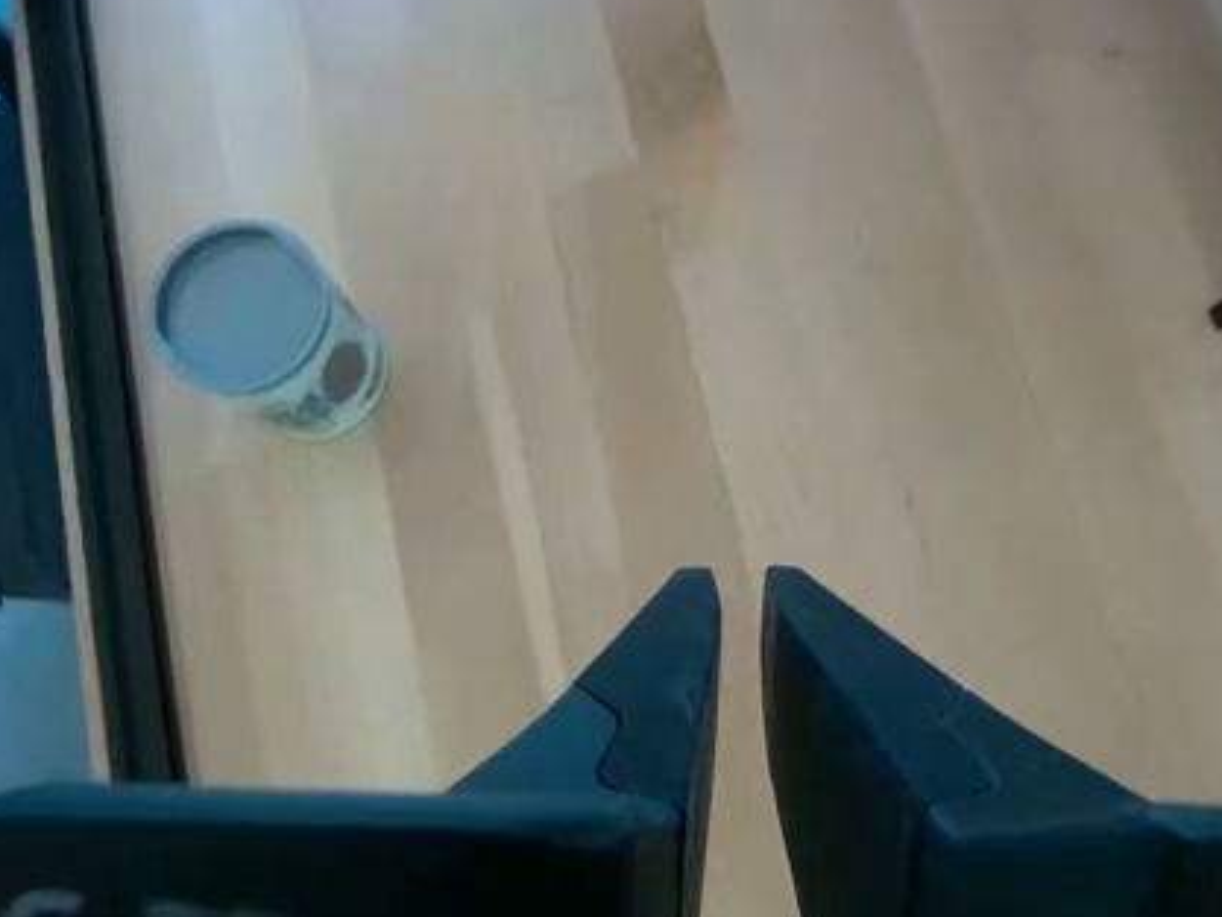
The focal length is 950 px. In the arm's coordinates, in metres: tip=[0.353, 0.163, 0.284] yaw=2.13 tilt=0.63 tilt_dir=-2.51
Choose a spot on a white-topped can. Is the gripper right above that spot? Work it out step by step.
White-topped can: pixel (265, 332)
Spot straight below the gripper: (711, 690)
Offset right in the picture ≈ -0.159 m
Offset up in the picture ≈ 0.121 m
Picture right, in the arm's axes = (cos(yaw), sin(yaw)) = (cos(2.13), sin(2.13)) = (-0.531, 0.848)
Picture up, in the arm's axes = (-sin(yaw), cos(yaw)) = (-0.848, -0.531)
Move = offset right × picture right + offset up × picture up = -0.159 × (-0.531, 0.848) + 0.121 × (-0.848, -0.531) = (-0.018, -0.199) m
New position = tip + move = (0.353, 0.163) + (-0.018, -0.199) = (0.335, -0.036) m
Length of the move = √((-0.018)² + (-0.199)²) = 0.200 m
Lined up (within 0.02 m)? 0.200 ≥ 0.02, so no
